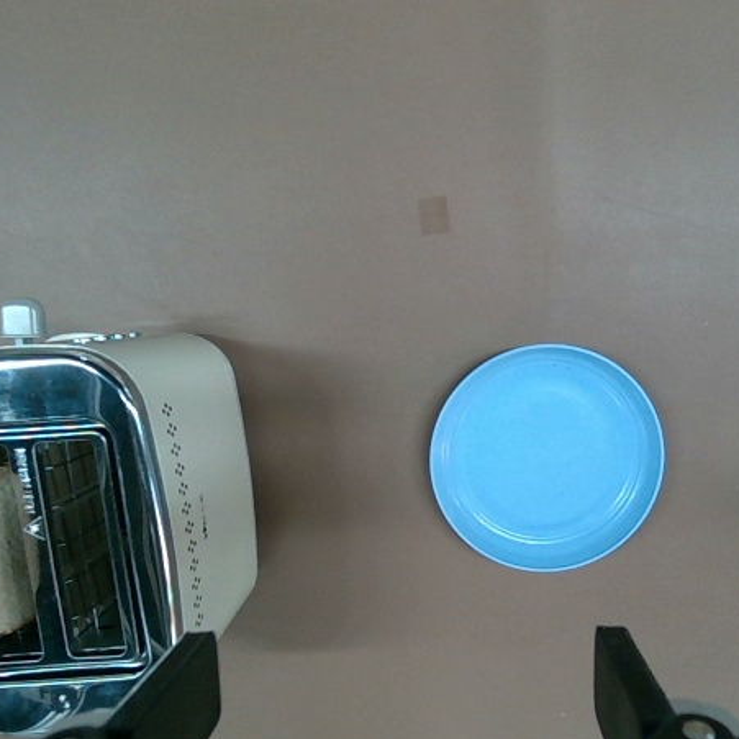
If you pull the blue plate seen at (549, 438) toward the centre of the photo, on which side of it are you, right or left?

left

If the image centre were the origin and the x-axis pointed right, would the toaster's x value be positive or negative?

negative

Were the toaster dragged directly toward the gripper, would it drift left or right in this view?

right

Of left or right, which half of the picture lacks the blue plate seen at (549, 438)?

left

